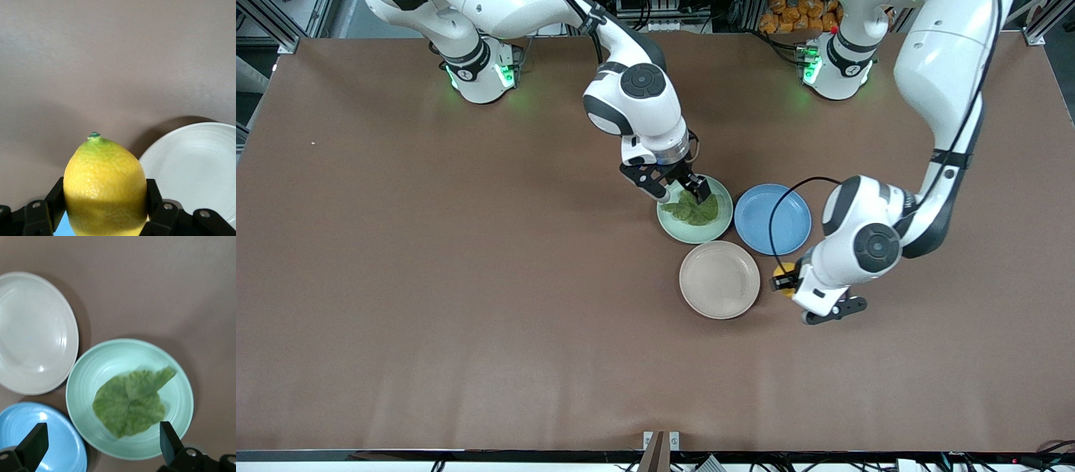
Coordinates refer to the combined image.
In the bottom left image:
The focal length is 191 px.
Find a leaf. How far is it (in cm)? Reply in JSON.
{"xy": [129, 401], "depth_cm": 28.6}
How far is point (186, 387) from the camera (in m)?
0.26
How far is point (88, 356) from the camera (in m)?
0.28
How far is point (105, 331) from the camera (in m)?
0.30
